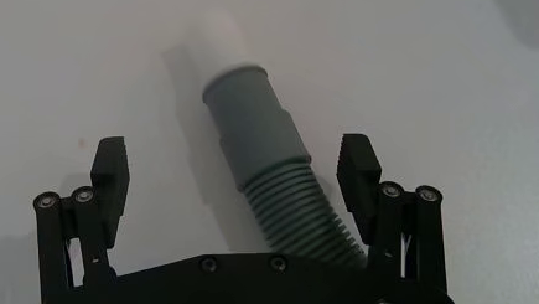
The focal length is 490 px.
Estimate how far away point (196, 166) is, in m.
0.20
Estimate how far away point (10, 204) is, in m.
0.20
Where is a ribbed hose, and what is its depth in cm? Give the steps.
Location: (300, 225)
Endpoints: (270, 246), (331, 208)
Size in the image = sqrt((331 - 270)^2 + (246 - 208)^2) = 72 px
Physical size: about 2.4 cm
Depth = focal length * physical size / size in the image = 490 * 2.4 / 72 = 16.3 cm
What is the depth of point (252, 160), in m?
0.17
